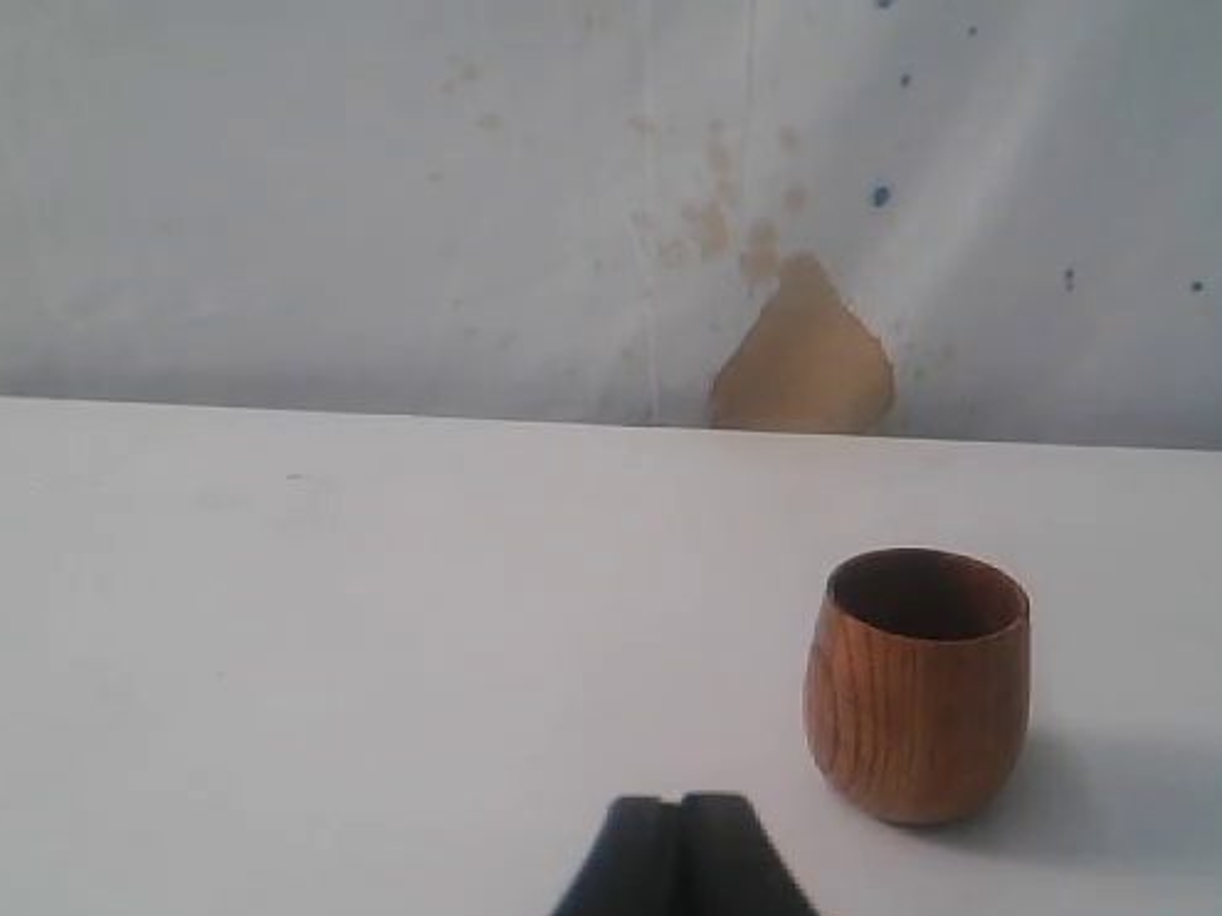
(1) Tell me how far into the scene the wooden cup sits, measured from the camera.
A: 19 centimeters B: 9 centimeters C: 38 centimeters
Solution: C
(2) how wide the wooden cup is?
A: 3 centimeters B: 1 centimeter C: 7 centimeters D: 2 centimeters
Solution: C
